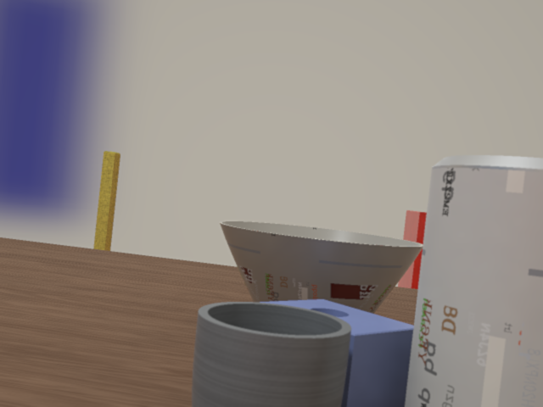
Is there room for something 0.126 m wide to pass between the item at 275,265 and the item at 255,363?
no
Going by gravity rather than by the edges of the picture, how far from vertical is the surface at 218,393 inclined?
3°
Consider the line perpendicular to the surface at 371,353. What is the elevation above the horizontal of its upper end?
0°
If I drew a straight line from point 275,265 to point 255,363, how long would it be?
0.139 m
